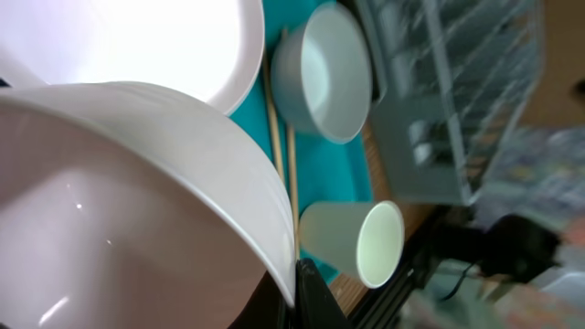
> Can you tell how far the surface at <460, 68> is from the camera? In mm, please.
513 mm from the camera.
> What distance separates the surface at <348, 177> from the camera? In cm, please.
Maybe 36.8 cm.
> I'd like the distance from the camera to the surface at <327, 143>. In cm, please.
I'd say 34.1 cm.
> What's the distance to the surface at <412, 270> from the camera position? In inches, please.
The depth is 17.9 in.
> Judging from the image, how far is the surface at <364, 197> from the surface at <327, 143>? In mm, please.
I get 92 mm.
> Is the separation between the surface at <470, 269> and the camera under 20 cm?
no
